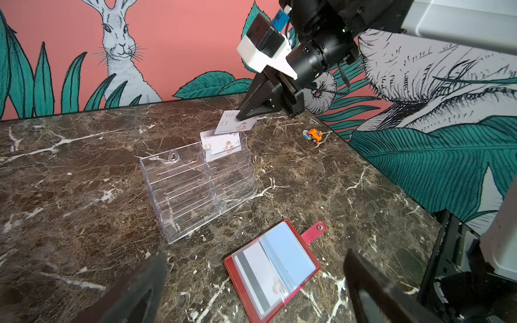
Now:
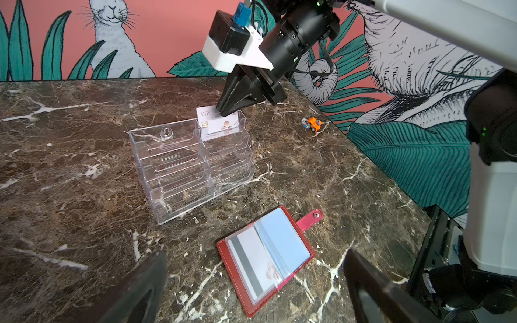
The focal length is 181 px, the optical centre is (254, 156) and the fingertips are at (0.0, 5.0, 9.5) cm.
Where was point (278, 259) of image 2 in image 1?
[284, 273]
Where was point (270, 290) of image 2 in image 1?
[277, 304]
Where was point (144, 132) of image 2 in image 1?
[153, 157]
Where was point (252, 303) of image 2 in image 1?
[260, 318]
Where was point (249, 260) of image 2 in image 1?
[256, 275]
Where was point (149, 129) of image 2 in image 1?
[157, 155]
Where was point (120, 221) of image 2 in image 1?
[134, 242]
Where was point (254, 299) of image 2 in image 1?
[262, 314]
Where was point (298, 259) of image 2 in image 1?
[303, 272]
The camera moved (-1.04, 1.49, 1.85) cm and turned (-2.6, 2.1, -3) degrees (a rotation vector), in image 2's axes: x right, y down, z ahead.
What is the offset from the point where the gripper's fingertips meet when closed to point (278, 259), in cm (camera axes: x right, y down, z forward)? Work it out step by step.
Same point in image 1: (284, 273)
Lens distortion: small
With the camera's turn undone = (284, 273) rotated by (2.6, -2.1, 3) degrees = (271, 262)
Shift in x = 271 − 278 = -7 px, too small to triangulate
Estimated depth ≈ 30.7 cm
Right of the camera ≈ 4.1 cm
Down from the camera ≈ 16.4 cm
From the fingertips = (right, down, depth) − fingertips = (4.1, 16.4, 30.7) − (0.0, 5.0, 9.5) = (4.1, 11.4, 21.2) cm
Would closing now pinch that exact spot? no
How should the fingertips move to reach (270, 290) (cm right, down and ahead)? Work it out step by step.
Same point in image 1: (277, 304)
Lens distortion: small
With the camera's turn undone = (277, 304) rotated by (2.6, -2.1, 3) degrees = (262, 291)
Shift in x = 262 − 270 = -8 px, too small to triangulate
Estimated depth ≈ 27.7 cm
Right of the camera ≈ 2.5 cm
Down from the camera ≈ 19.1 cm
From the fingertips = (right, down, depth) − fingertips = (2.5, 19.1, 27.7) − (0.0, 5.0, 9.5) = (2.5, 14.1, 18.2) cm
Would closing now pinch that exact spot? no
